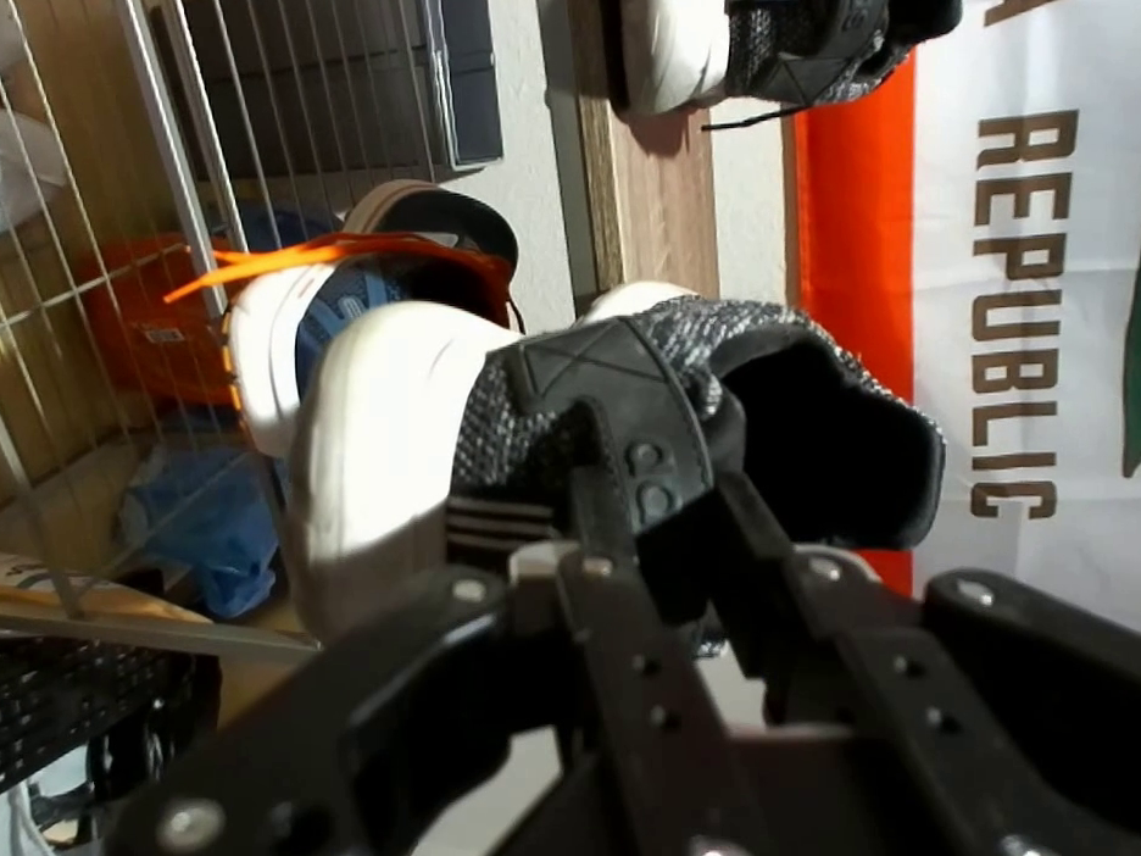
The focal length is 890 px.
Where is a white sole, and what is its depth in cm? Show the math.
Position in the image: (678, 65)
Edge pixels: (623, 50), (728, 50)
Apparent span = 728 - 623 = 105 px
Actual span ~ 3.8 cm
Distance from the camera = focal length * actual span / apparent span = 890 * 3.8 / 105 = 32.2 cm
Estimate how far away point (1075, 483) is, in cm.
91.9
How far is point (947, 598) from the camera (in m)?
0.118
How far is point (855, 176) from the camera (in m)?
0.897
